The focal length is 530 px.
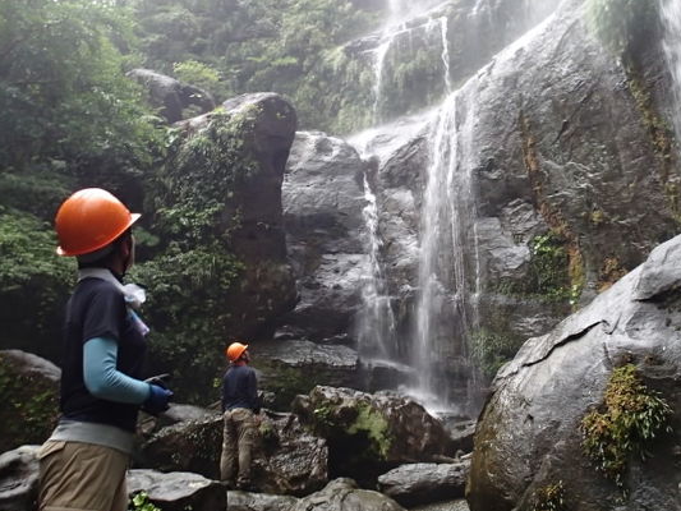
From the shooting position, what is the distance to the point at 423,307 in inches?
501

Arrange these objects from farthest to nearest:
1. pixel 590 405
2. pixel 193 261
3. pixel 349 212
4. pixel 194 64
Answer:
pixel 194 64, pixel 349 212, pixel 193 261, pixel 590 405

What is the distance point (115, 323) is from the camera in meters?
2.31

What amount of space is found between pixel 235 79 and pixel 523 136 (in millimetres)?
15115

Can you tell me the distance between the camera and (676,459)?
321cm

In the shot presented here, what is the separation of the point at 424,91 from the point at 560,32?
7.80 meters

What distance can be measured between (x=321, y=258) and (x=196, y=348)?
445 cm

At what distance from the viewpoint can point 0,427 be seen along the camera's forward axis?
23.6ft

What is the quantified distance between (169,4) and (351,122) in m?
10.1

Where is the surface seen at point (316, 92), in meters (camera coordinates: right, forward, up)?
(-0.98, 21.76, 6.69)

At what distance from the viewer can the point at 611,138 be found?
9690 mm

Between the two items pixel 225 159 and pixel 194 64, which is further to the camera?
pixel 194 64

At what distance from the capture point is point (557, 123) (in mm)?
10583

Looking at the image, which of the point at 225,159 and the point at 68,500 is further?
the point at 225,159

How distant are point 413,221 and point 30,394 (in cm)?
951

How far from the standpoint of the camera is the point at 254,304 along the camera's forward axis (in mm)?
12197

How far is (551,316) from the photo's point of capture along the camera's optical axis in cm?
1002

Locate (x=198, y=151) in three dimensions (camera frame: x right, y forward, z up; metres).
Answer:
(-3.46, 13.11, 2.55)

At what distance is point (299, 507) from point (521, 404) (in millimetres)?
2717

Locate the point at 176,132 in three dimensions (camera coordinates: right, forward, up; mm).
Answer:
(-4126, 13588, 3123)

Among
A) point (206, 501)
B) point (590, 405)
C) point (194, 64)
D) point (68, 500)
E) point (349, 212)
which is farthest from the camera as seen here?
point (194, 64)

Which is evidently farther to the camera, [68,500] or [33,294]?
[33,294]

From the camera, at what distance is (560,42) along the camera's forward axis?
1118 cm
